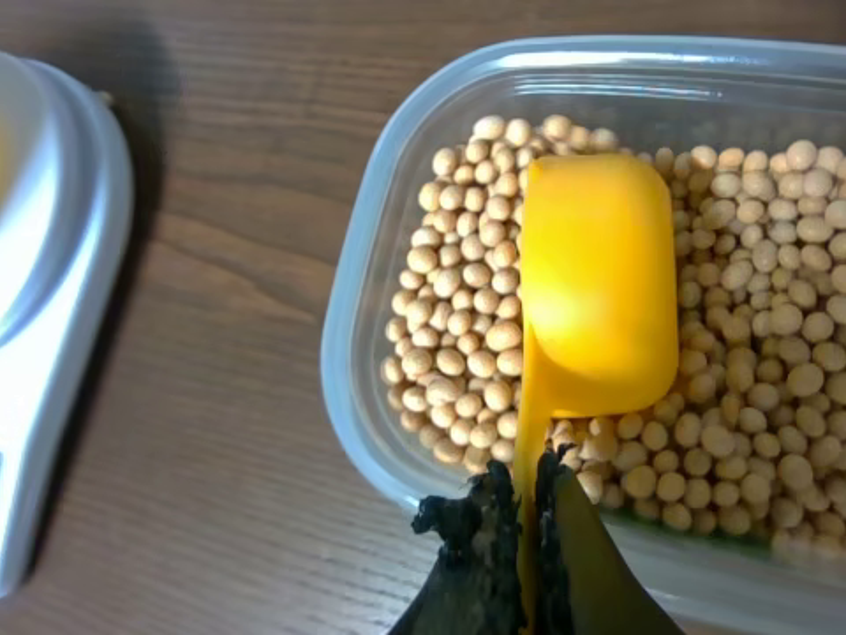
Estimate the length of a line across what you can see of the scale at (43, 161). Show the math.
True size ≈ 18.5 cm
Edge pixels: (41, 64), (41, 510)
Size in the image = 510 - 64 = 446 px
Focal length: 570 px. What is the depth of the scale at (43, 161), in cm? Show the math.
Depth = focal length * true size / size in the image = 570 * 18.5 / 446 = 23.6 cm
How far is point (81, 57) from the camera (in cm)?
28.2
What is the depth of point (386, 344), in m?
0.143
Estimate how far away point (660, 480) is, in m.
0.127
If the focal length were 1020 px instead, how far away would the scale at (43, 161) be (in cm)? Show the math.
Depth = focal length * true size / size in the image = 1020 * 18.5 / 446 = 42.3 cm
